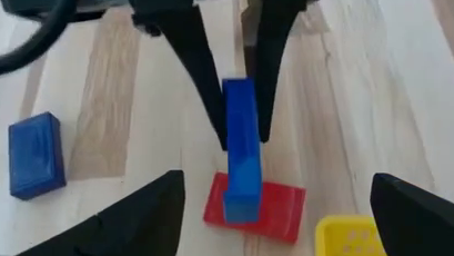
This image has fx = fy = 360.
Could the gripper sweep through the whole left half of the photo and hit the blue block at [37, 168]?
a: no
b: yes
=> b
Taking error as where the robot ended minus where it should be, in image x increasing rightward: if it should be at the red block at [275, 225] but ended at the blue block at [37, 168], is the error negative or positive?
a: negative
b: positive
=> a
